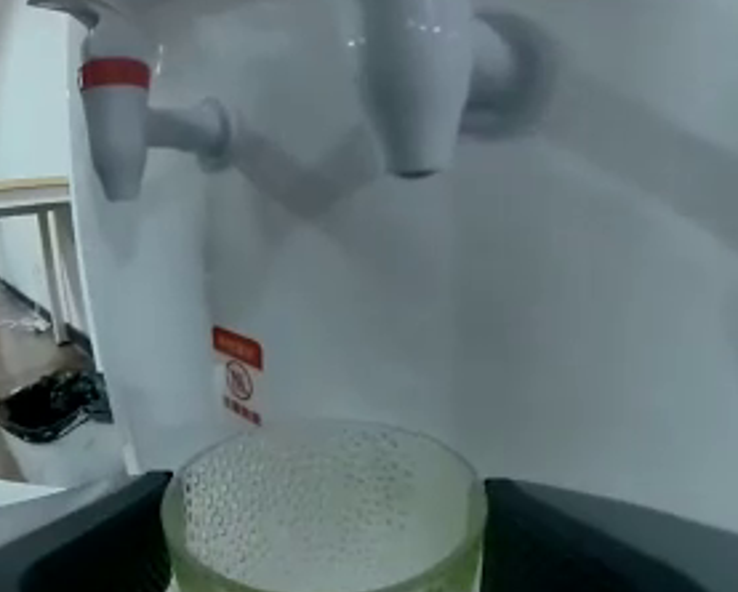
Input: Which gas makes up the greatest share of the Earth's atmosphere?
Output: Nitrogen makes up the greatest share of the Earth's atmosphere.
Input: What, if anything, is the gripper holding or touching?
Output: The gripper is holding a clear, greenish cup between its dark jaws.
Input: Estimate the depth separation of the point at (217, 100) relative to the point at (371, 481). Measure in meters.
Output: 0.043 m
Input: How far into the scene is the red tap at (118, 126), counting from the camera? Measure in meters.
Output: 0.112 m
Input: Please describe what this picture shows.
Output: A gripper holds a translucent cup with droplets on its inner wall in front of a pale water dispenser with two spouts, while a bin with a black liner and part of a table appear at the left.
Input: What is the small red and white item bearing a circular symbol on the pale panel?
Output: A warning label
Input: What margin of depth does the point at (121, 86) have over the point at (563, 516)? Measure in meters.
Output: 0.047 m
